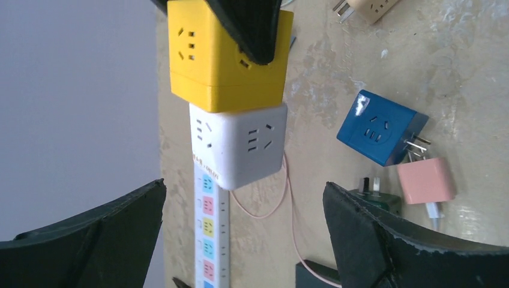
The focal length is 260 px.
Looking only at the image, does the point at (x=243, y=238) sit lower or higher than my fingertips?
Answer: Lower.
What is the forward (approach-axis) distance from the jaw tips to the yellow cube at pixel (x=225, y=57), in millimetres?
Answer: 45 mm.
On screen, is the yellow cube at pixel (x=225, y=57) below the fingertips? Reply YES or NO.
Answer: NO.
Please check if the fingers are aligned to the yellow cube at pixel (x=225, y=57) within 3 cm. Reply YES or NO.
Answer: NO.
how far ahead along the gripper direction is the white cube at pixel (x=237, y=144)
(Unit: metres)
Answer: 0.030 m.
